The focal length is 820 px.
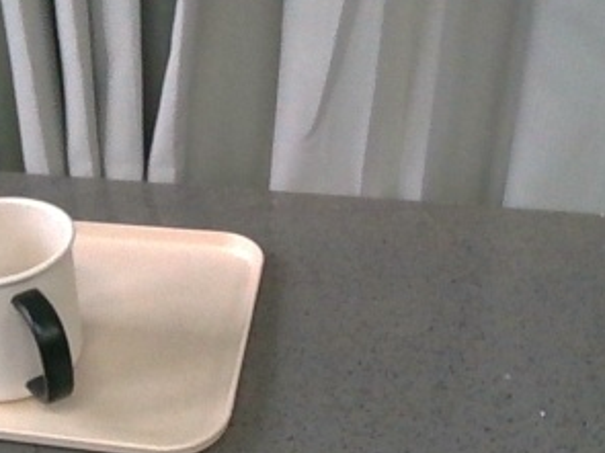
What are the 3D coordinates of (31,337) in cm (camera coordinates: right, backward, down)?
(-14.3, -41.8, 5.9)

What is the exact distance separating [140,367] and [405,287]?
19.8 centimetres

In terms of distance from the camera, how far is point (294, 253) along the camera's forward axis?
2.012 ft

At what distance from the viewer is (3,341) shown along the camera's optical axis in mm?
415

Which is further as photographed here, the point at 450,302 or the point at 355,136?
the point at 355,136

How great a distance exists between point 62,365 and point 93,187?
0.32 metres

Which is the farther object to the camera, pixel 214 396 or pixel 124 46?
pixel 124 46

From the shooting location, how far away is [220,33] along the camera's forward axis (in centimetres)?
65.0

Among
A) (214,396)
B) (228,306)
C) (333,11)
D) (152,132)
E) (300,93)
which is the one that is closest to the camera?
(214,396)

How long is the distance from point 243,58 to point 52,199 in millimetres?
198

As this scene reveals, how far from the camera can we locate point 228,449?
0.43 metres

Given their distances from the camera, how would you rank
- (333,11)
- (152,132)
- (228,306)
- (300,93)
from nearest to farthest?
1. (228,306)
2. (333,11)
3. (300,93)
4. (152,132)

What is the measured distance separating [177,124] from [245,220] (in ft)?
0.33

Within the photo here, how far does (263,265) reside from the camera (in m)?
0.59

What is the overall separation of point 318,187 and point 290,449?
0.30 m

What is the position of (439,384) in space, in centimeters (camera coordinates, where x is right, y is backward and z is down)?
(8.0, -48.7, 9.3)

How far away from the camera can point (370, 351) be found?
0.51 meters

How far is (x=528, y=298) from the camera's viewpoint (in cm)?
57.3

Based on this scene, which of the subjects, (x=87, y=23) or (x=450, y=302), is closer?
(x=450, y=302)

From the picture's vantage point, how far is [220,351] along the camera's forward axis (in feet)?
1.65

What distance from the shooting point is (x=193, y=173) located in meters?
0.71

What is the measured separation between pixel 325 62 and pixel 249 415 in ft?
0.93

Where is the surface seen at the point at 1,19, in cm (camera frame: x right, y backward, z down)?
(-25.1, -66.7, -17.3)
